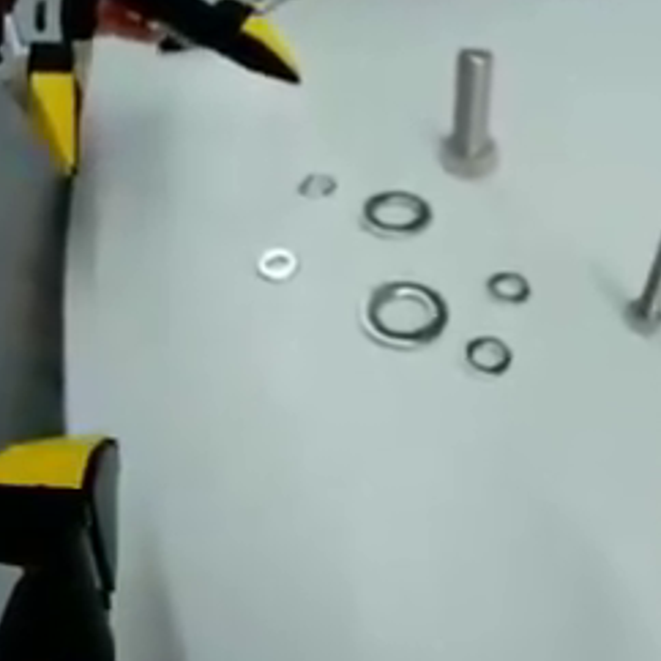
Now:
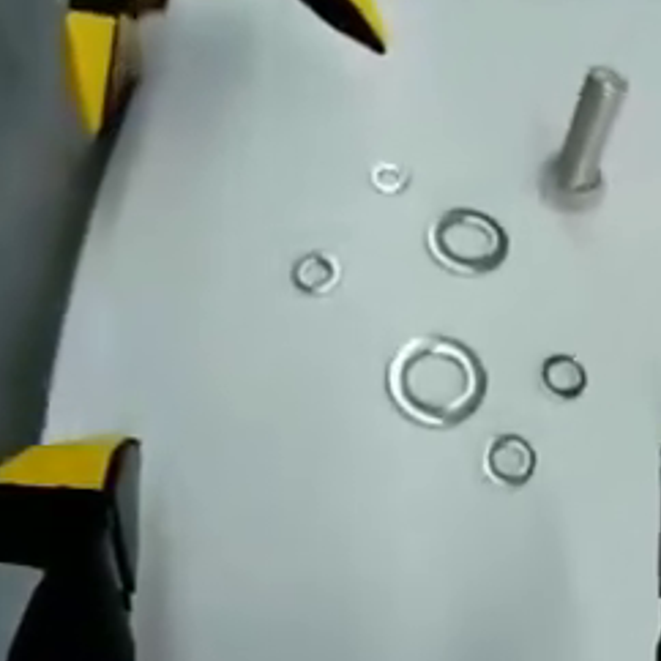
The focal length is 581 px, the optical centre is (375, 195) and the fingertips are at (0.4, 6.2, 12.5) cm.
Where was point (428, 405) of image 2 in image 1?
[401, 333]
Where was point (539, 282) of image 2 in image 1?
[464, 229]
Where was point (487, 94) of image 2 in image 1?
[382, 107]
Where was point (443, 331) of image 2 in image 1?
[397, 279]
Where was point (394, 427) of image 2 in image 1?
[375, 354]
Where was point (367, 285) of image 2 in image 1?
[322, 265]
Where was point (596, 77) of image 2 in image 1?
[467, 57]
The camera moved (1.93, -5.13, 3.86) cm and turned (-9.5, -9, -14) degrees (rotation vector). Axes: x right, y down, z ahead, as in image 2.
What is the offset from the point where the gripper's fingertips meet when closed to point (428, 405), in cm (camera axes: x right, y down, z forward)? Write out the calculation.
Same point in image 1: (401, 333)
Lens distortion: small
Without the rotation = (401, 333) rotated by (9.5, 9, 14) degrees = (469, 249)
Disparity in y = 249 − 405 = -156 px
Pixels from centre = 249 − 195 = 54 px
Depth = (focal length × move down − pixels from centre × move ahead) / disparity = (581 × (-5.13) − 54 × 3.86) / (-156) = (-2980.53 − 208.44) / (-156) = -3188.97 / (-156) = 20.4 cm
Right of the camera ≈ 2.0 cm
Down from the camera ≈ 7.8 cm
Offset = (right, down, depth) − fingertips = (2.0, 7.8, 20.4) − (0.4, 6.2, 12.5) = (1.6, 1.6, 7.9) cm
Between the fingers? no
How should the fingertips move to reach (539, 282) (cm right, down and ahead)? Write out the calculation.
Same point in image 1: (464, 229)
Lens distortion: small
Without the rotation = (464, 229) rotated by (9.5, 9, 14) degrees = (560, 165)
Disparity in y = 165 − 282 = -117 px
Pixels from centre = 165 − 195 = -30 px
Depth = (focal length × move down − pixels from centre × move ahead) / disparity = (581 × (-5.13) − (-30) × 3.86) / (-117) = (-2980.53 − (-115.8)) / (-117) = -2864.73 / (-117) = 24.5 cm
Right of the camera ≈ 7.2 cm
Down from the camera ≈ 3.8 cm
Offset = (right, down, depth) − fingertips = (7.2, 3.8, 24.5) − (0.4, 6.2, 12.5) = (6.8, -2.4, 12.0) cm
Between the fingers? no
